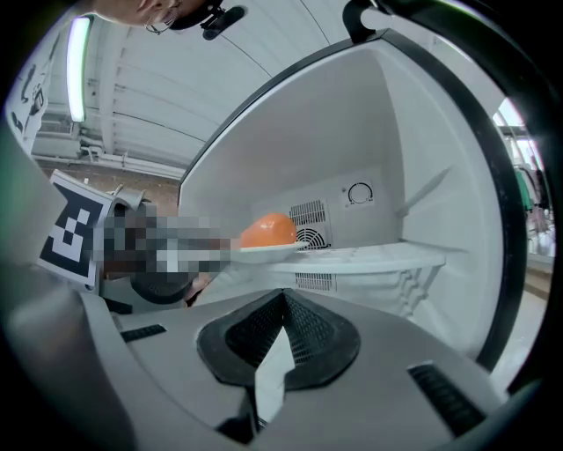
In terms of distance to the camera, which is greater: the surface at x=171, y=195 or the vent at x=308, y=211? Reply in plain English. Depth comparison of the surface at x=171, y=195 and the vent at x=308, y=211: the farther is the surface at x=171, y=195.
Work out how far the surface at x=271, y=197 is from the camera's viewpoint. Reply in plain English. Along the camera's viewing axis, the surface at x=271, y=197 is 344 millimetres out.
The surface at x=375, y=203 — depth? Reply in plain English. Seen from the camera, the surface at x=375, y=203 lies at a depth of 207 millimetres.
how far between the vent at x=308, y=211 and the surface at x=232, y=119
Reply in plain English. The real-world distance between the vent at x=308, y=211 and the surface at x=232, y=119 is approximately 220 millimetres.
Depth reading at the surface at x=171, y=188? Reply in plain English. The surface at x=171, y=188 has a depth from the camera of 2088 millimetres.
Is the surface at x=354, y=276 nearer than 300 millimetres to the camera or not? Reply YES or NO. YES
